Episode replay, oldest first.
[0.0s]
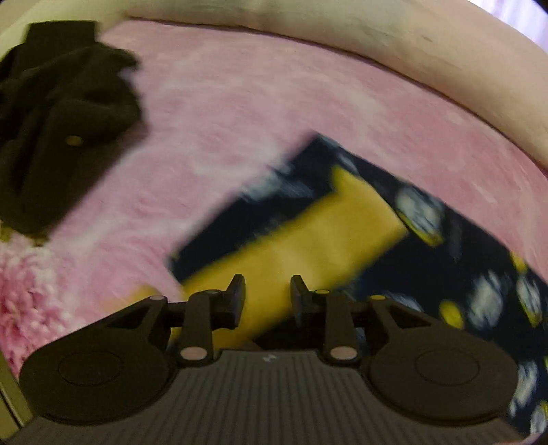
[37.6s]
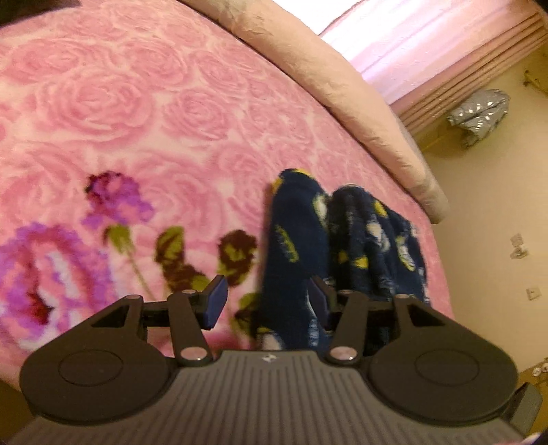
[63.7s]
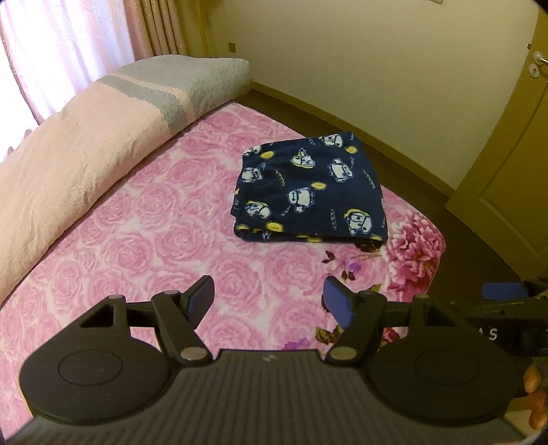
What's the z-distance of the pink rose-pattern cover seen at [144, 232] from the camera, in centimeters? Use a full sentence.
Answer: The pink rose-pattern cover seen at [144, 232] sits 55.5 cm from the camera.
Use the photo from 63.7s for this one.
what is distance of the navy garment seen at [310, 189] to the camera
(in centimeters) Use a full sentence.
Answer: The camera sees the navy garment seen at [310, 189] at a depth of 51.3 cm.
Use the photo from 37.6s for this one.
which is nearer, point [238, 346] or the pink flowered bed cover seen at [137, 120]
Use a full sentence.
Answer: Looking at point [238, 346] and the pink flowered bed cover seen at [137, 120], the camera sits closer to point [238, 346].
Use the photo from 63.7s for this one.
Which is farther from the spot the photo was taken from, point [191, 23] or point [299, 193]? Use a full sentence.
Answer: Measured from the camera, the farther of point [191, 23] and point [299, 193] is point [191, 23].
